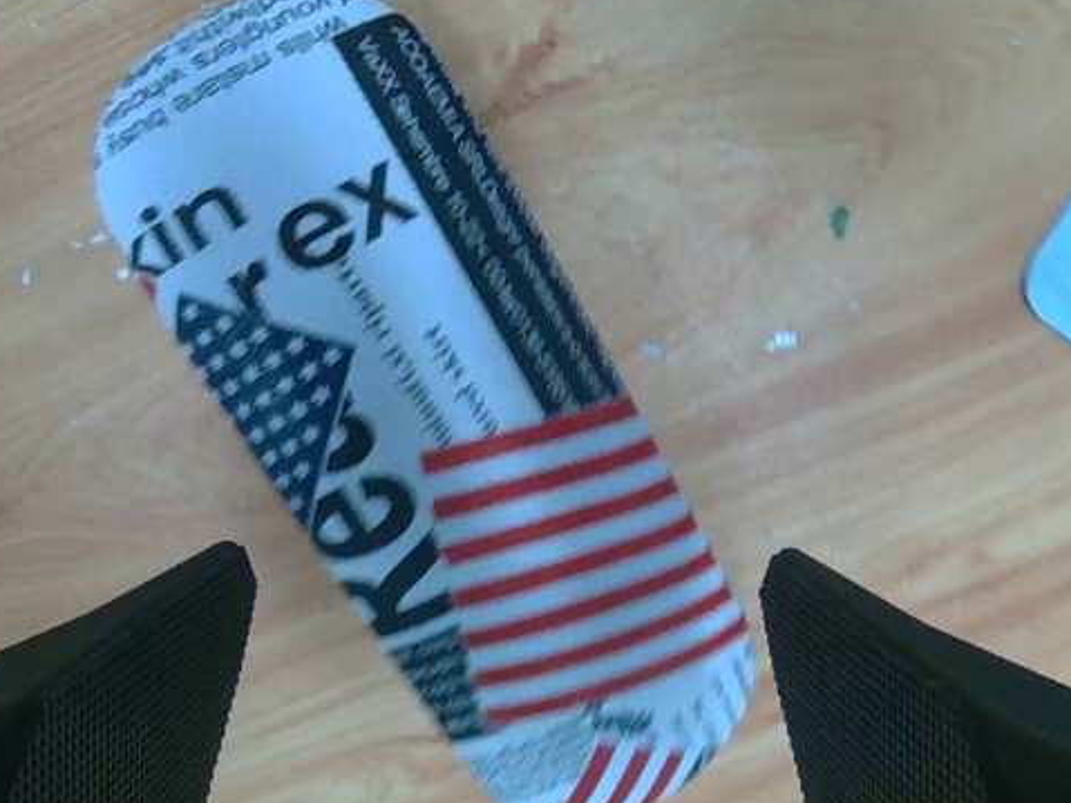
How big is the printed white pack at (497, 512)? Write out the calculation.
Real size: about 15.1 cm
Opposite edges: (197, 20), (670, 795)
Apparent size = sqrt((670 - 197)^2 + (795 - 20)^2) = 908 px
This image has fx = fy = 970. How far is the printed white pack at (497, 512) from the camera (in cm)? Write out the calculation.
Depth = focal length * real size / apparent size = 970 * 15.1 / 908 = 16.1 cm
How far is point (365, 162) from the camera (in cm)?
14.6
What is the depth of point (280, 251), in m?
0.146
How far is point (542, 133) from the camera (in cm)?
18.1
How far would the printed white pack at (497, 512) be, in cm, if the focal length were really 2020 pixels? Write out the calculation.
Depth = focal length * real size / apparent size = 2020 * 15.1 / 908 = 33.6 cm
